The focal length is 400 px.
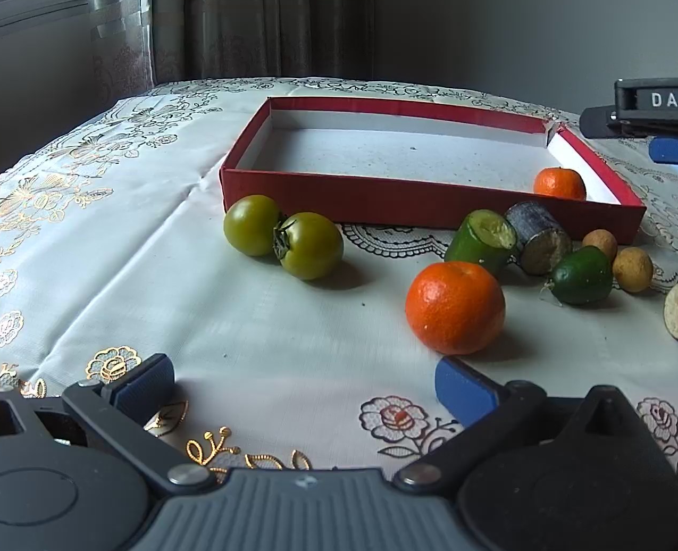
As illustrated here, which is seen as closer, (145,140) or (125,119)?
(145,140)

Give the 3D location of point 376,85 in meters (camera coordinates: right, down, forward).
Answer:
(0.065, -0.303, 0.583)

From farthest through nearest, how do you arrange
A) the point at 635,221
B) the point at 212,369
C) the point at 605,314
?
the point at 635,221 > the point at 605,314 > the point at 212,369

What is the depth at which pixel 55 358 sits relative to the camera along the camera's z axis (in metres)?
0.147

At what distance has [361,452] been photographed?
0.129 m

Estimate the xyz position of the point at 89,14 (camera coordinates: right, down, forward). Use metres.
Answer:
(-0.498, -0.538, 0.557)

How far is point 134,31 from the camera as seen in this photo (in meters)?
0.573

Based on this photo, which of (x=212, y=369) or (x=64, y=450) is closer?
(x=64, y=450)

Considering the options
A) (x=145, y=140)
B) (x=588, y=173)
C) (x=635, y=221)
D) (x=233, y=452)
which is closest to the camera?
(x=233, y=452)

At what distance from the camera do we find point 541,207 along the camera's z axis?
0.705 ft

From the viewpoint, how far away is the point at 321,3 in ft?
3.251

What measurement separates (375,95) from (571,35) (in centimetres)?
83.2

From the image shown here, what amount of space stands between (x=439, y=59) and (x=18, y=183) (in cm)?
121.0

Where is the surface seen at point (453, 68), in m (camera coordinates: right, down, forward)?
(0.379, -0.656, 1.113)

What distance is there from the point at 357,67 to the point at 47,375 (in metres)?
1.342

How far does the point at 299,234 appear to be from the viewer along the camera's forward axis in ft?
0.623

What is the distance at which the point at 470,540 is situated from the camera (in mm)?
46

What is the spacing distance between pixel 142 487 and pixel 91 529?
13 millimetres

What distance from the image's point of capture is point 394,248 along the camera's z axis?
0.232 m

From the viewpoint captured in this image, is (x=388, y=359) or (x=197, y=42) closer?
(x=388, y=359)

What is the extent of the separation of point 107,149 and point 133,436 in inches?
15.24

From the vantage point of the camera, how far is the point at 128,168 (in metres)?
0.314

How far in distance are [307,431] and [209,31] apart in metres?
0.780
